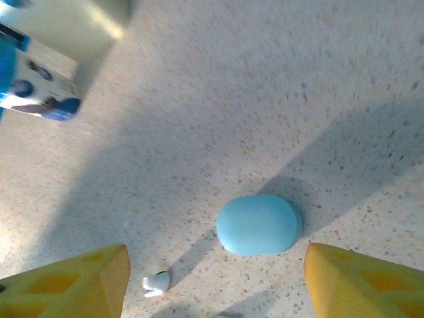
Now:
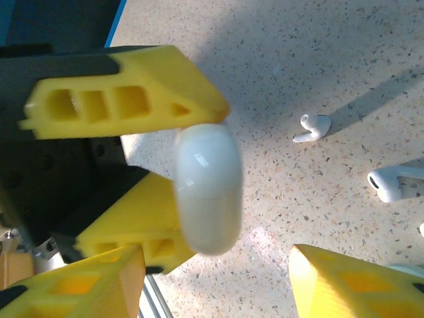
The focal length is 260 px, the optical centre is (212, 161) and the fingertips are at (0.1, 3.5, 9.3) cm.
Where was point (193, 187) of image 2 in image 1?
out of view
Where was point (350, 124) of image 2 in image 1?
[184, 276]
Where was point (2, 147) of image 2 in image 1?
out of view
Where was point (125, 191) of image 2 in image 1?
out of view
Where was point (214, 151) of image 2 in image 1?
out of view
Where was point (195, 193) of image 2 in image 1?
out of view
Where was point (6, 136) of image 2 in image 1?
out of view
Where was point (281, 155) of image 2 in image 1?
[140, 309]
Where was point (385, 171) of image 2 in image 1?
out of view
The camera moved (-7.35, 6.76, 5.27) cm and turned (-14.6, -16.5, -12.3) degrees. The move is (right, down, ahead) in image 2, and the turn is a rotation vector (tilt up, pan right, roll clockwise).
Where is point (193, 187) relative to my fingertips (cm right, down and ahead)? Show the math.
Match in image 1: out of view, so can't triangulate
Estimated depth ≈ 7.3 cm
Right of the camera = (x - centre x) × depth / focal length = (193 - 212) × 7.3 / 260 = -0.5 cm
Down from the camera = (y - centre y) × depth / focal length = (187 - 161) × 7.3 / 260 = 0.7 cm
Offset = (right, down, depth) - fingertips = (-0.5, 0.7, 7.3) - (0.1, 3.5, 9.3) = (-0.6, -2.8, -2.0) cm
Between the fingers? no
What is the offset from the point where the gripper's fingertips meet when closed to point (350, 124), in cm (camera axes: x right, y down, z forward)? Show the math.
Match in image 1: (184, 276)
Lens distortion: small
Corrected for the turn = (184, 276) rotated by (14.6, 16.5, 12.3) degrees = (243, 203)
Parallax in x = 243 - 350 = -107 px
Pixels from centre = 243 - 212 = 31 px
Depth = (focal length × move right - pixels from centre × move ahead) / parallax = (260 × (-7.35) - 31 × 5.27) / (-107) = (-1911 - 163.37) / (-107) = -2074.37 / (-107) = 19.4 cm
Right of the camera = (x - centre x) × depth / focal length = (350 - 212) × 19.4 / 260 = 10.3 cm
Down from the camera = (y - centre y) × depth / focal length = (124 - 161) × 19.4 / 260 = -2.8 cm
Offset = (right, down, depth) - fingertips = (10.3, -2.8, 19.4) - (0.1, 3.5, 9.3) = (10.2, -6.3, 10.1) cm
Between the fingers? no
